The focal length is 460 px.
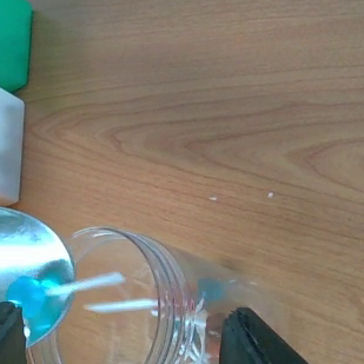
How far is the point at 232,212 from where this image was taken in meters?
0.280

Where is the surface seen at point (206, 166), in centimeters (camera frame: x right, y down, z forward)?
(1.5, -1.0, 29.8)

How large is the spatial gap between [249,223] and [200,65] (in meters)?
0.122

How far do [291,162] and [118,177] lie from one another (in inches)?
4.87

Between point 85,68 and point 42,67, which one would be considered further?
point 42,67

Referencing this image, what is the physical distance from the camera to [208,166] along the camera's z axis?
29.8 centimetres

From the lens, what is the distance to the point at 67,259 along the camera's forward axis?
16.6 cm

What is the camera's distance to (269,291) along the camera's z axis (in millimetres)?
255

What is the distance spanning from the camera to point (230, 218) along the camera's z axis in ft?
0.915

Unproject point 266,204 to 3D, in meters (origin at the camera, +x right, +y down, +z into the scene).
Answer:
(0.047, 0.013, 0.271)

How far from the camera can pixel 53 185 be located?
36.4 cm

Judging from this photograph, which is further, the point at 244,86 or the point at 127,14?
the point at 127,14

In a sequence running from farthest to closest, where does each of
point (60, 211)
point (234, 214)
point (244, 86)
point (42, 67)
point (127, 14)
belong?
point (42, 67)
point (127, 14)
point (60, 211)
point (244, 86)
point (234, 214)

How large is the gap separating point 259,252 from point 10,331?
0.656ft

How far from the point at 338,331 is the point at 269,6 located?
0.206 metres

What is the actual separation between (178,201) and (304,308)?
0.099m

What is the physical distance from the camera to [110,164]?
0.340 m

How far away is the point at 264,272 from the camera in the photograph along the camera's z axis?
0.259 meters

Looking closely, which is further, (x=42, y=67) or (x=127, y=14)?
(x=42, y=67)

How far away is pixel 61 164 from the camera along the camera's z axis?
0.367 metres

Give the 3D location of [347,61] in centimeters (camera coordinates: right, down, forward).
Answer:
(9.4, -6.9, 27.4)

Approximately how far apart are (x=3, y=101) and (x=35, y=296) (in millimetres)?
271

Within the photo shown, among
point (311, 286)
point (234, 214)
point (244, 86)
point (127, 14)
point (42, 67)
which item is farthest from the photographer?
point (42, 67)
